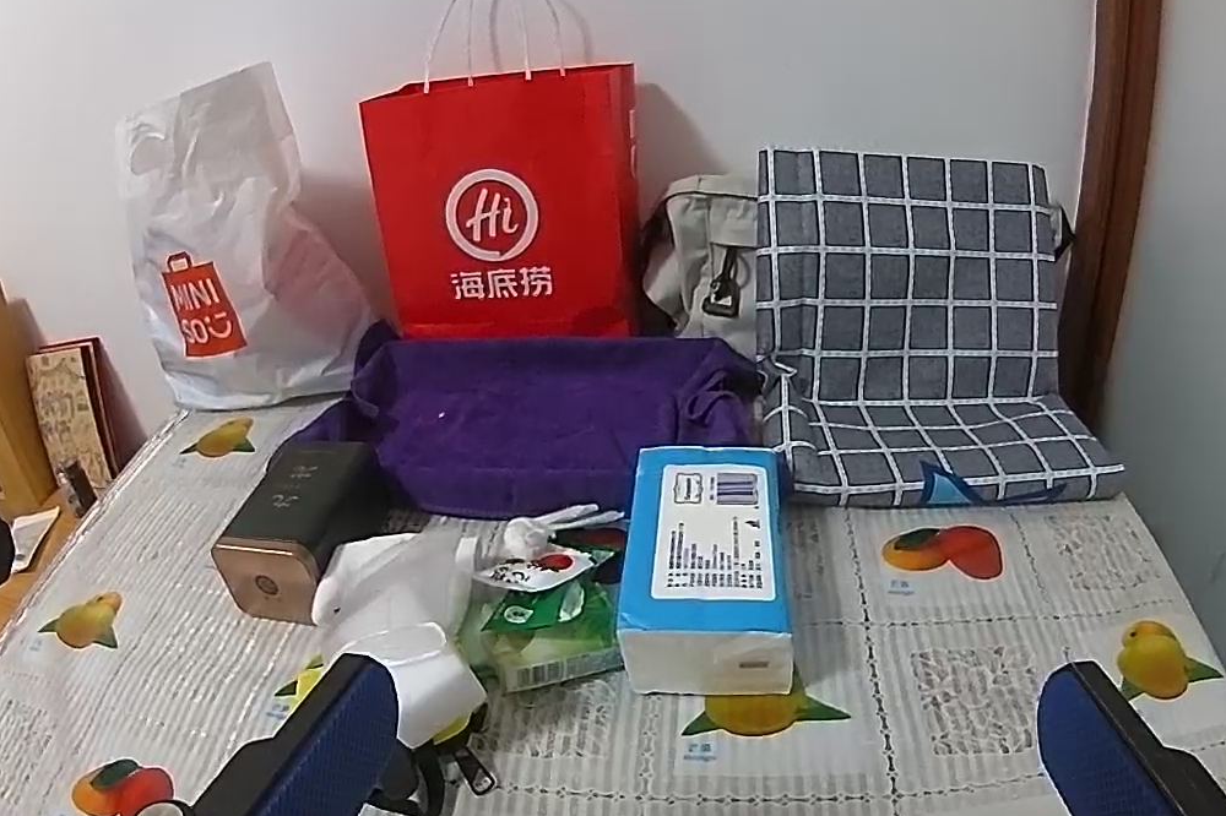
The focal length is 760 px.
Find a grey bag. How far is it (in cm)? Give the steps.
Location: (700, 273)
Opposite edges: (699, 335), (700, 175)
Size in pixels = √((700 − 699)² + (335 − 175)²) = 160 px
Physical size ≈ 14.4 cm
Depth = focal length × physical size / size in pixels = 760 × 14.4 / 160 = 68.4 cm
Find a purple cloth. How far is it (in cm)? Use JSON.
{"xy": [489, 428], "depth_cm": 61.5}
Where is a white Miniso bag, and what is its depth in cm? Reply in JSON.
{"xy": [258, 313], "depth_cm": 57.3}
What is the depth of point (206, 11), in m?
0.585
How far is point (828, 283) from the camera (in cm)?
59.2
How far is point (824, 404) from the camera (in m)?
0.615
